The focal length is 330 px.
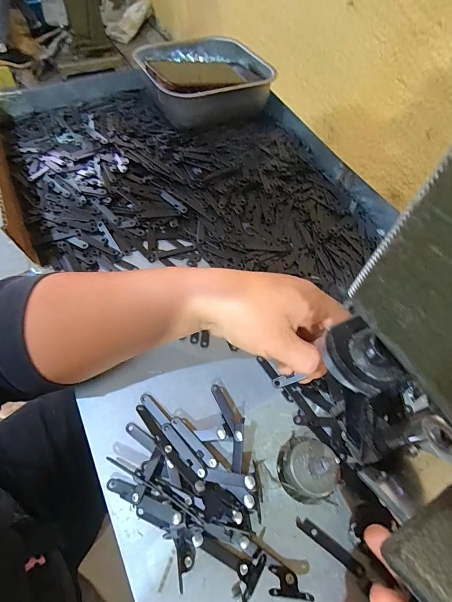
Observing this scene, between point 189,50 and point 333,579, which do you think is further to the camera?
point 189,50

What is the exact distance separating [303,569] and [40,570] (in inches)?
10.16

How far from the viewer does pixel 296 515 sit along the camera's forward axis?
0.251m

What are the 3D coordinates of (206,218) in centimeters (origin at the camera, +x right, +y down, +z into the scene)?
(-2.4, -10.0, 39.9)

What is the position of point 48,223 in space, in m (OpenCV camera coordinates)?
(-0.206, -0.090, 0.382)

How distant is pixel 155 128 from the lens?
489 millimetres

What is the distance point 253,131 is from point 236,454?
426mm

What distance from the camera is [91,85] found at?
51.4 cm

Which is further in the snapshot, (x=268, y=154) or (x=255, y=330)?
(x=268, y=154)

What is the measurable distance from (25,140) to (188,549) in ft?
1.733

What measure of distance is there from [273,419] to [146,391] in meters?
0.116

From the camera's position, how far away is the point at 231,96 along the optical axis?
1.490 ft

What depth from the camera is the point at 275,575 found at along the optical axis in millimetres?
229

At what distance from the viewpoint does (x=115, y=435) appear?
0.274 m

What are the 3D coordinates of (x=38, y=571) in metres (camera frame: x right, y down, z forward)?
(-0.180, 0.259, 0.315)

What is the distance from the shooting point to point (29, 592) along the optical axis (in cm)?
28.8

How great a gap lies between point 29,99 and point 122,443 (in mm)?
515

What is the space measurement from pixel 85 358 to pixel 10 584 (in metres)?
0.193

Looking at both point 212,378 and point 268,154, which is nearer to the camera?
point 212,378

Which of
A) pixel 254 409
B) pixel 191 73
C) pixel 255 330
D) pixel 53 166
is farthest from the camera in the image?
pixel 191 73

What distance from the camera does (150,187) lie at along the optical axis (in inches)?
16.47

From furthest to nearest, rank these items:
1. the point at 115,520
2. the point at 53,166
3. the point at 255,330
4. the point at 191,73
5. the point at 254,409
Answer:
the point at 191,73 > the point at 53,166 > the point at 254,409 > the point at 115,520 > the point at 255,330

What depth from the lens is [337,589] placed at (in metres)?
0.229
